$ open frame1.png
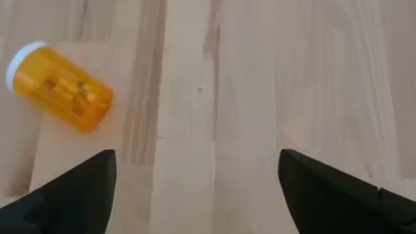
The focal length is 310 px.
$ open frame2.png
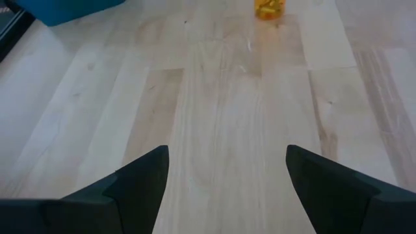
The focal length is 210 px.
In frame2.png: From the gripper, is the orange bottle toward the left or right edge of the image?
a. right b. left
a.
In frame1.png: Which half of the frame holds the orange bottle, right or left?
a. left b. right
a.
